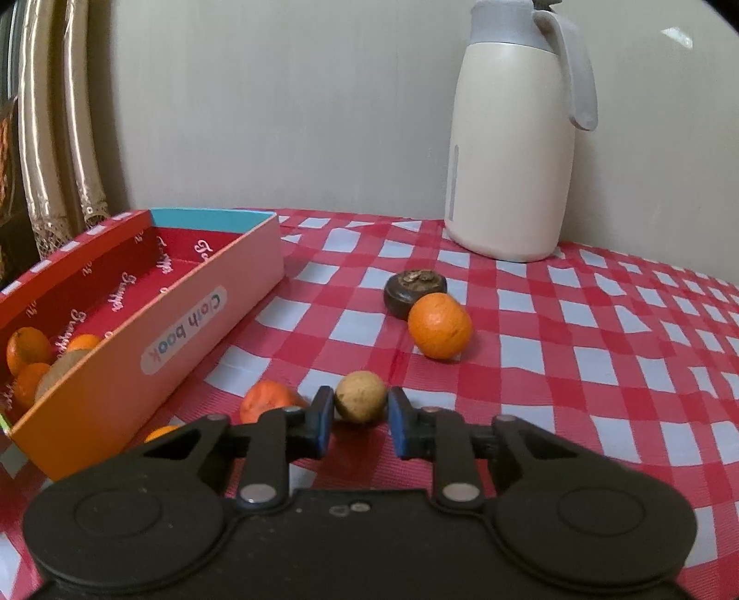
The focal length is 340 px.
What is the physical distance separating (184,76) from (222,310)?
0.480 metres

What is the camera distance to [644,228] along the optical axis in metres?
0.352

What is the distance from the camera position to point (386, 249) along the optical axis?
330mm

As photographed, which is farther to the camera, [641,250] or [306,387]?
[641,250]

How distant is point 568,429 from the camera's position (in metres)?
0.151

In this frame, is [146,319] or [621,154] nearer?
[146,319]

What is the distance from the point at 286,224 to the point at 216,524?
1.260ft

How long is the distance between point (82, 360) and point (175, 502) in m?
0.113

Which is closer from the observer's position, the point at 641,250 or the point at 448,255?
the point at 448,255

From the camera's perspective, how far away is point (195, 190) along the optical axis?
0.526 meters

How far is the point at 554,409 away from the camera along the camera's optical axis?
164mm

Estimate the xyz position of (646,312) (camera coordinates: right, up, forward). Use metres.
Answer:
(0.264, 0.001, 0.237)

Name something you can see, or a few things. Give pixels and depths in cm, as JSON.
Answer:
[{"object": "small tan round fruit", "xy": [360, 395], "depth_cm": 13.5}, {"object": "smaller orange", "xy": [265, 399], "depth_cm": 15.0}, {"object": "cream thermos jug", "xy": [508, 139], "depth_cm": 25.0}, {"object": "red-lined cardboard box", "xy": [139, 332], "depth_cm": 14.6}, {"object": "dark brown fruit", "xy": [415, 286], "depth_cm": 22.7}]

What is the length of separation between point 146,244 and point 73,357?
0.211 m

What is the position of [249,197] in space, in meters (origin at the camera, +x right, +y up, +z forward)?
(-0.179, 0.184, 0.508)

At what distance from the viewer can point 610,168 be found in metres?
0.332

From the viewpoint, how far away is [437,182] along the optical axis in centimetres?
42.2

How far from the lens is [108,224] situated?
46.1 cm
